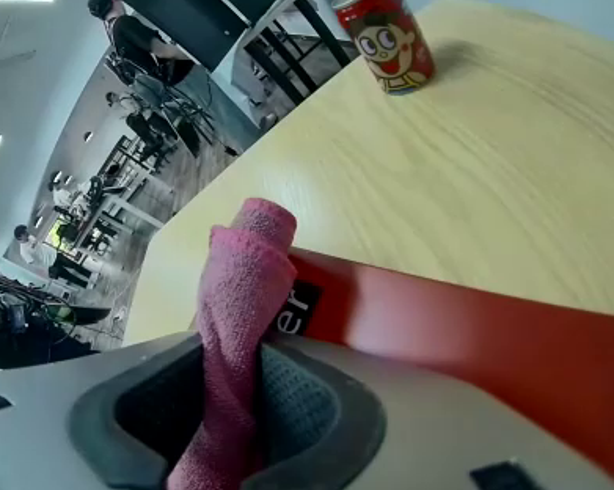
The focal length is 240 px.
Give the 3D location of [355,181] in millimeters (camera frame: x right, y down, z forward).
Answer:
(38, -46, 178)

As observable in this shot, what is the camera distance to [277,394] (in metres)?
0.09

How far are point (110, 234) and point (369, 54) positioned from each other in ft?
15.32

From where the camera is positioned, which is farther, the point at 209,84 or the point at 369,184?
the point at 209,84

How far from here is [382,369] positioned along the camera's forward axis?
81 millimetres

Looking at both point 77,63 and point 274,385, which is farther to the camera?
point 77,63

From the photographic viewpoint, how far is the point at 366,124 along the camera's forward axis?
0.19 m

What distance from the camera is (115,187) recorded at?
73.33 inches

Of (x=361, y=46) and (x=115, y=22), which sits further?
(x=115, y=22)

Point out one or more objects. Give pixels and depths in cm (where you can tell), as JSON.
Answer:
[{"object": "can", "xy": [390, 33], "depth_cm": 13.2}, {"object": "cloth", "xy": [245, 288], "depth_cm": 9.1}, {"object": "red cover", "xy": [520, 335]}]

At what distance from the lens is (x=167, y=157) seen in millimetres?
3822

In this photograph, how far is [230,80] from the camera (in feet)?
3.35

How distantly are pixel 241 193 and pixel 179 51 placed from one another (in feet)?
4.16

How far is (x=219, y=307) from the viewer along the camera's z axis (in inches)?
3.49

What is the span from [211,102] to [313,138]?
1360 mm

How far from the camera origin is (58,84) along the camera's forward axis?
203.0 cm

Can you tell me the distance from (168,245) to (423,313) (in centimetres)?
36.1

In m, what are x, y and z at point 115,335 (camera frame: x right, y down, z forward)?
(-1.918, 1.054, 1.922)
